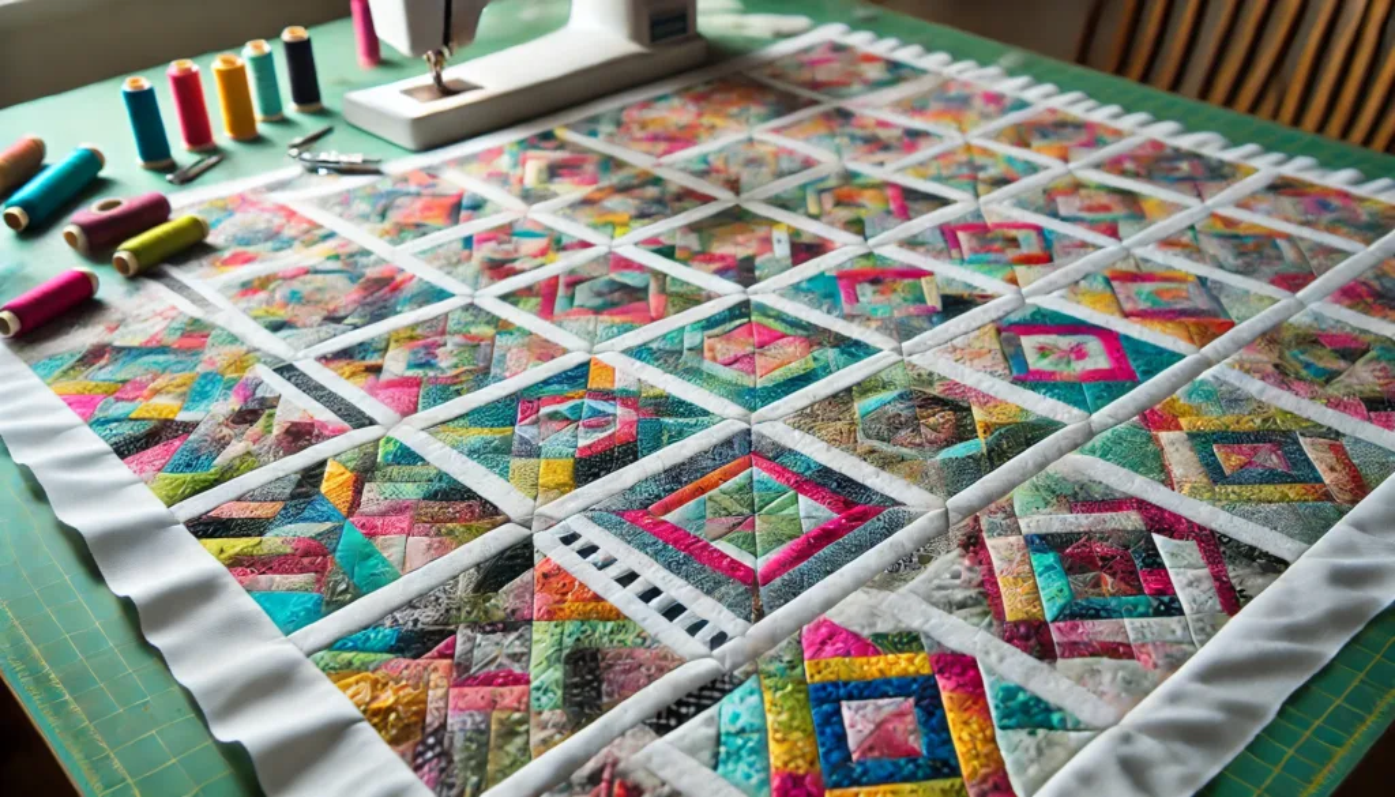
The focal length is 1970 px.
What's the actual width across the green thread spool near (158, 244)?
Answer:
19 mm
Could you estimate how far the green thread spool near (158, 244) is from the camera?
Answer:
1107 mm
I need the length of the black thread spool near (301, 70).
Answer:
58 mm
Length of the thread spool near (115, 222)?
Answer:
64 mm
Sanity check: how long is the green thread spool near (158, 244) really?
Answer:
58 mm
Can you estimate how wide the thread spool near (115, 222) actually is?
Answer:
25 mm
